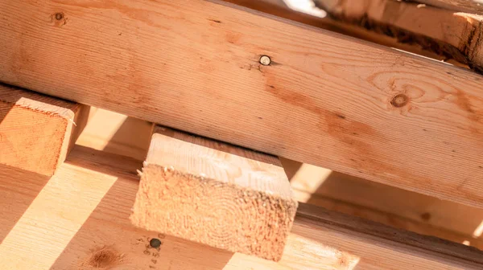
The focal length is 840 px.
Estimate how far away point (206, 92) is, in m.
0.544
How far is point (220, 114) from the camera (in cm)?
54.8
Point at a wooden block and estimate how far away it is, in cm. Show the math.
Pixel: (215, 195)
Endpoints: (142, 169), (292, 222)
Apparent size = √((292 − 142)² + (222 − 169)²) = 159 px
Real size ≈ 8.8 cm
Depth = focal length × real size ÷ apparent size = 840 × 8.8 ÷ 159 = 46.5 cm
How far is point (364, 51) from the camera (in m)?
0.543
